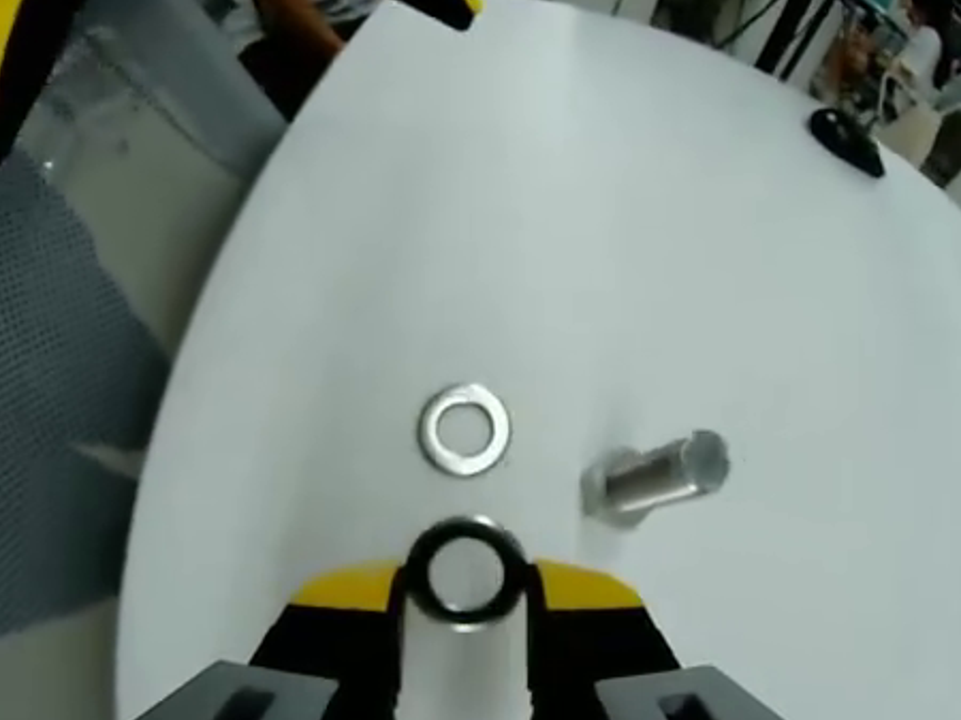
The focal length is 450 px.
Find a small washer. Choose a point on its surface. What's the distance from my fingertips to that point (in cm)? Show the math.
Where the fingertips would meet: at (467, 573), depth ≈ 12.5 cm
Small washer: at (447, 460), depth ≈ 16.9 cm
Ahead = object depth − fingertip depth = 16.9 − 12.5 = 4.4 cm
Right of the fingertips ≈ -0.6 cm
Down from the fingertips ≈ -2.6 cm
Distance = √(ahead² + right² + down²) = √(4.4² + (-0.6)² + (-2.6)²) = 5.1 cm
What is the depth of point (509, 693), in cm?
13.7
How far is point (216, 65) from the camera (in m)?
0.180
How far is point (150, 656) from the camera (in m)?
0.130
